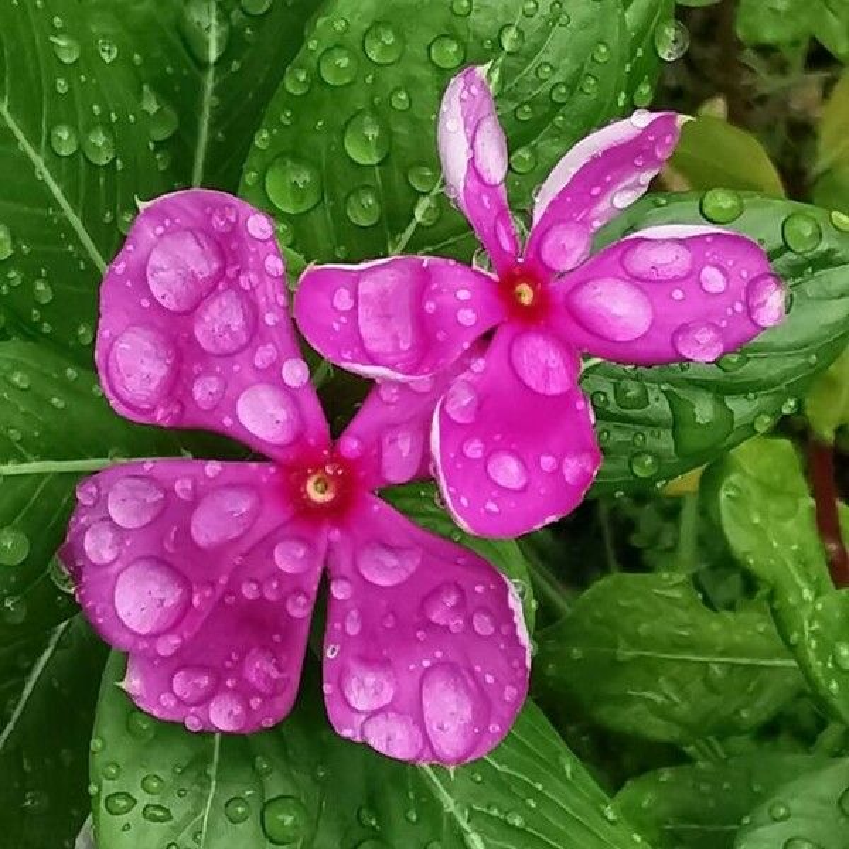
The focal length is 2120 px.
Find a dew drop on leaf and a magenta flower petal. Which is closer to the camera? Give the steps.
Dew drop on leaf: pixel (293, 184), depth: about 16.8 cm
Magenta flower petal: pixel (420, 643), depth: about 14.3 cm
Compare the depths: 14.3 < 16.8
Answer: magenta flower petal
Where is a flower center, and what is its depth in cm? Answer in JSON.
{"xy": [323, 483], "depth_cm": 14.3}
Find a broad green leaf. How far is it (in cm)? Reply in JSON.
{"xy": [665, 660], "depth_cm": 20.9}
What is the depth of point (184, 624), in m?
0.142
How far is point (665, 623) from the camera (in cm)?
20.9
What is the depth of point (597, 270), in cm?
14.0
